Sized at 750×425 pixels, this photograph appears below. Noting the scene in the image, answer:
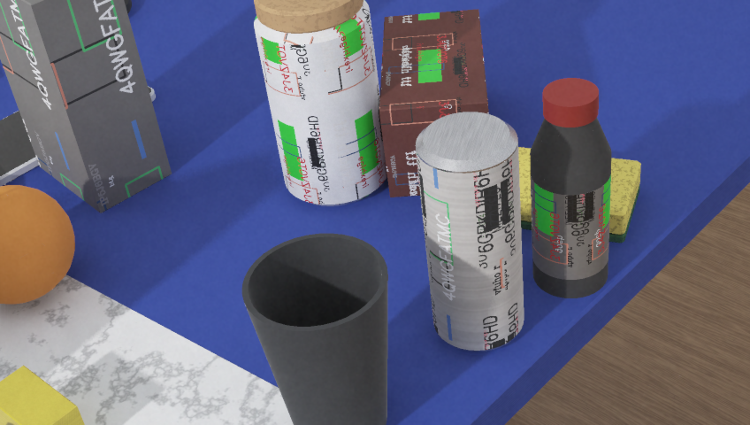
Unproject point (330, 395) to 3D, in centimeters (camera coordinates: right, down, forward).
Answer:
(-2.2, 9.0, 52.6)

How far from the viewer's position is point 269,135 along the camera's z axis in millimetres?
818

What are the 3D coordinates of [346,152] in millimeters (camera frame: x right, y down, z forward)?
(-19, -40, 706)

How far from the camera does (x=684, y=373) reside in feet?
4.96

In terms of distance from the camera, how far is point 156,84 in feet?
2.96

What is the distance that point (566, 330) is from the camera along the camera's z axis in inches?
24.38

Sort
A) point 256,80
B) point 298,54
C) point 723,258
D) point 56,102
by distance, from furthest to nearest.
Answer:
point 723,258 → point 256,80 → point 56,102 → point 298,54

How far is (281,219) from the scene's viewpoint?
73.2 cm

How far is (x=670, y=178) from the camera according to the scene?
0.72 m

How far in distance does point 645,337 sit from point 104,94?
1066 millimetres

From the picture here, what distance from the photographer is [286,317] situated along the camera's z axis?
0.56 meters

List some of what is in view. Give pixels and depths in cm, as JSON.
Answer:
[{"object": "box", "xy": [426, 83], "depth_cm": 71.4}, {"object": "bottle", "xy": [570, 192], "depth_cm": 59.0}]

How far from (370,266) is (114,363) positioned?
0.631 feet

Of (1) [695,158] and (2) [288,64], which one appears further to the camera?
(1) [695,158]

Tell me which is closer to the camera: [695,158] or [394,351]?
[394,351]

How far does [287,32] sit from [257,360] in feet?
0.66

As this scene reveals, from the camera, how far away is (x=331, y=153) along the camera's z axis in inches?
27.70

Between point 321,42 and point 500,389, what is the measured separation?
23.6cm
